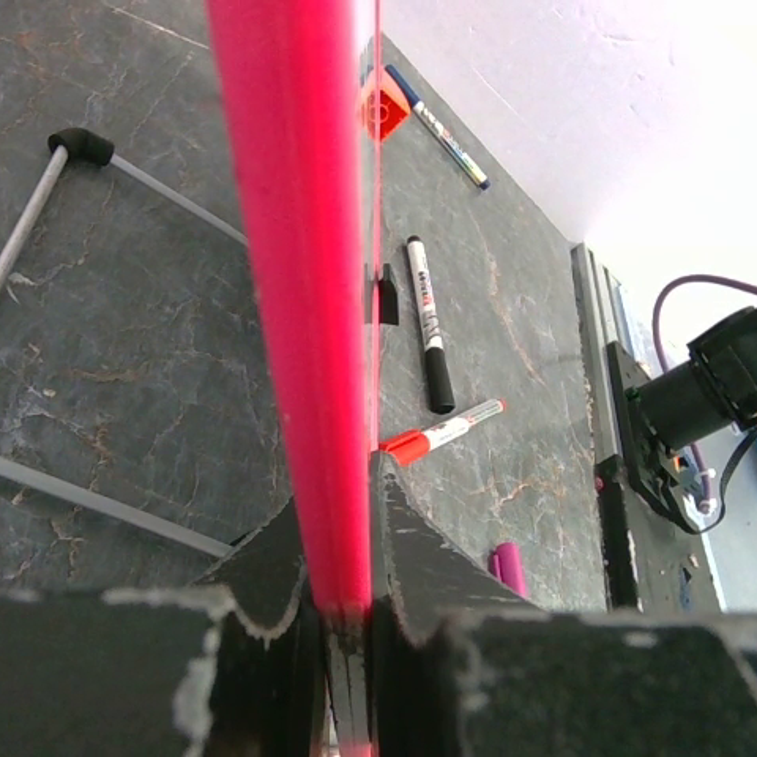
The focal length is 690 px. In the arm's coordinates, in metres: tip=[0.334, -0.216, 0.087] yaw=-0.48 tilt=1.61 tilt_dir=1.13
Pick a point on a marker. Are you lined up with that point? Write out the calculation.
Marker: pixel (434, 355)
Going straight down, the gripper lands at: (163, 600)
Error right in the image ≈ 0.129 m
Error up in the image ≈ 0.182 m
Image right, in the arm's axes = (cos(yaw), sin(yaw)) = (cos(-0.48), sin(-0.48)) = (0.887, -0.462)
Image up, in the arm's axes = (-sin(yaw), cos(yaw)) = (0.462, 0.887)
Move = error right · image right + error up · image up = 0.129 · (0.887, -0.462) + 0.182 · (0.462, 0.887) = (0.199, 0.102) m
Target = tip + move = (0.334, -0.216) + (0.199, 0.102) = (0.533, -0.114) m
Length of the move = √(0.199² + 0.102²) = 0.224 m
Lined up (within 0.02 m)? 0.224 ≥ 0.02, so no
